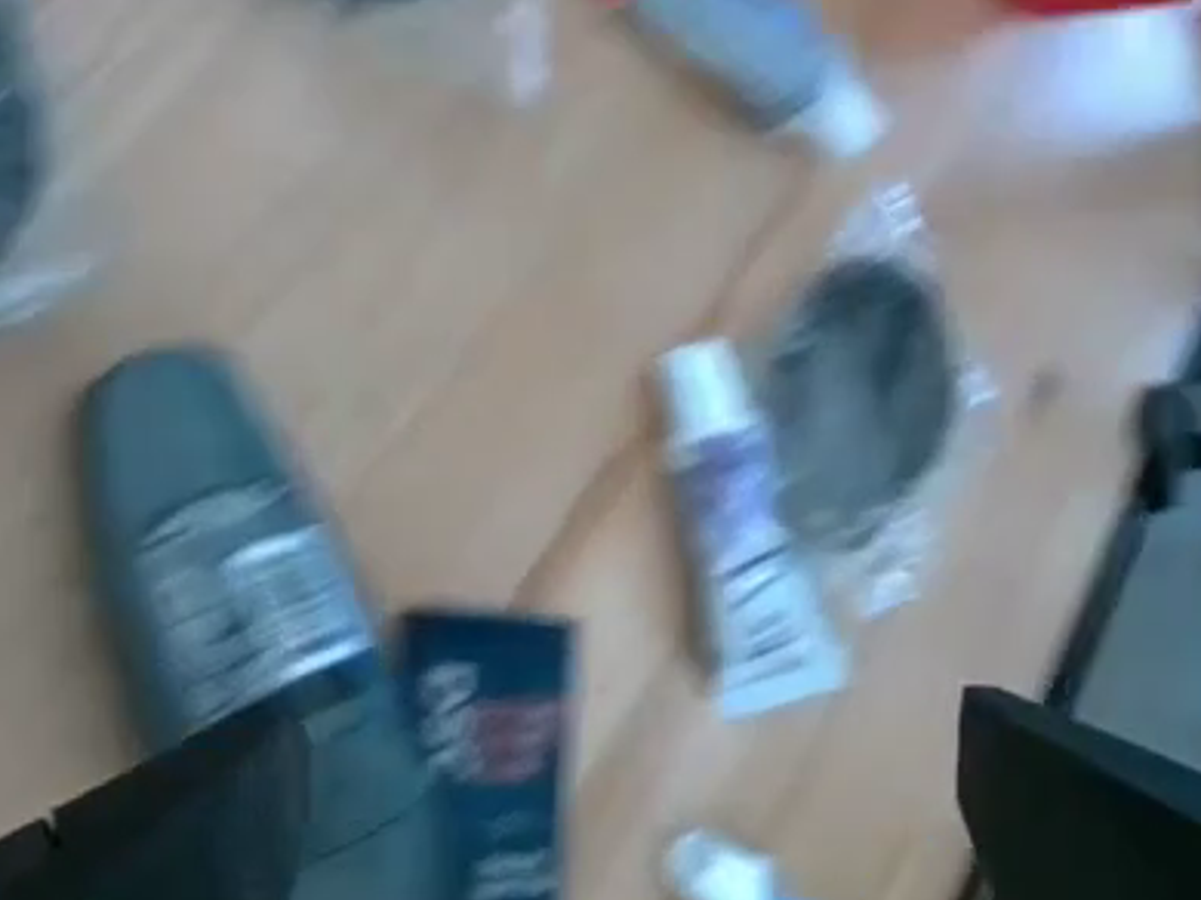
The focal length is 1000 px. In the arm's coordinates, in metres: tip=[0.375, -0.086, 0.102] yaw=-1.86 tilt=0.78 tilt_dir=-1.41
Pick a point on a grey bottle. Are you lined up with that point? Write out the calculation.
Grey bottle: at (226, 679)
Where the gripper would land if lowered vertically: (317, 657)
Offset right in the image ~ -0.014 m
Offset up in the image ~ -0.002 m
Image right, in the arm's axes = (cos(yaw), sin(yaw)) = (cos(-1.86), sin(-1.86)) = (-0.285, -0.958)
Image up, in the arm's axes = (-sin(yaw), cos(yaw)) = (0.958, -0.285)
Move = offset right * image right + offset up * image up = -0.014 * (-0.285, -0.958) + (-0.002) * (0.958, -0.285) = (0.002, 0.014) m
Target = tip + move = (0.375, -0.086) + (0.002, 0.014) = (0.377, -0.072) m
Distance to move = sqrt(0.002**2 + 0.014**2) = 0.014 m
Lined up (within 0.02 m)? 0.014 < 0.02, so yes
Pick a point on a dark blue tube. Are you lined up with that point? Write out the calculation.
Dark blue tube: at (488, 849)
Where the gripper would land if lowered vertically: (317, 657)
Offset right in the image ~ 0.047 m
Offset up in the image ~ -0.046 m
Image right, in the arm's axes = (cos(yaw), sin(yaw)) = (cos(-1.86), sin(-1.86)) = (-0.285, -0.958)
Image up, in the arm's axes = (-sin(yaw), cos(yaw)) = (0.958, -0.285)
Move = offset right * image right + offset up * image up = 0.047 * (-0.285, -0.958) + (-0.046) * (0.958, -0.285) = (-0.057, -0.032) m
Target = tip + move = (0.375, -0.086) + (-0.057, -0.032) = (0.318, -0.118) m
Distance to move = sqrt((-0.057)**2 + (-0.032)**2) = 0.065 m
Lined up (within 0.02 m)? 0.065 >= 0.02, so no
